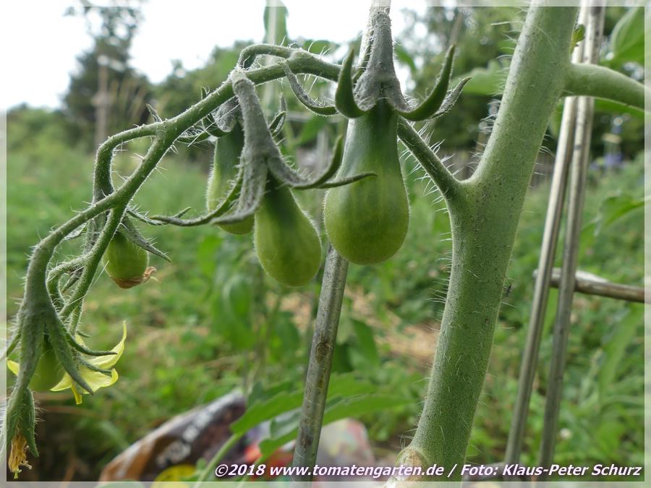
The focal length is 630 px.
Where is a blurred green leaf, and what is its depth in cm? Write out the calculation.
Pixel: (332, 416)
Opposite edges: (260, 444), (409, 399)
Apparent size = √((409 − 260)² + (444 − 399)²) = 156 px
True size ≈ 5.6 cm
Distance = focal length × true size / apparent size = 630 × 5.6 / 156 = 22.6 cm
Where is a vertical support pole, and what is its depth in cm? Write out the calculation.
Pixel: (544, 267)
Opposite edges: (511, 462), (584, 3)
Apparent size = √((584 − 511)² + (462 − 3)²) = 465 px
True size ≈ 16.7 cm
Distance = focal length × true size / apparent size = 630 × 16.7 / 465 = 22.6 cm
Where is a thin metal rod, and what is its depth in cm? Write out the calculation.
Pixel: (571, 247)
Opposite edges: (545, 464), (596, 9)
Apparent size = √((596 − 545)² + (464 − 9)²) = 458 px
True size ≈ 16.2 cm
Distance = focal length × true size / apparent size = 630 × 16.2 / 458 = 22.3 cm
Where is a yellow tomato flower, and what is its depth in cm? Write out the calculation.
Pixel: (88, 373)
Opposite edges: (14, 373), (121, 354)
Apparent size = √((121 − 14)² + (373 − 354)²) = 109 px
True size ≈ 2.7 cm
Distance = focal length × true size / apparent size = 630 × 2.7 / 109 = 15.6 cm
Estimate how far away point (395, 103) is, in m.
0.14
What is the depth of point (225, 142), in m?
0.16
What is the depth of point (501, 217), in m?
0.15
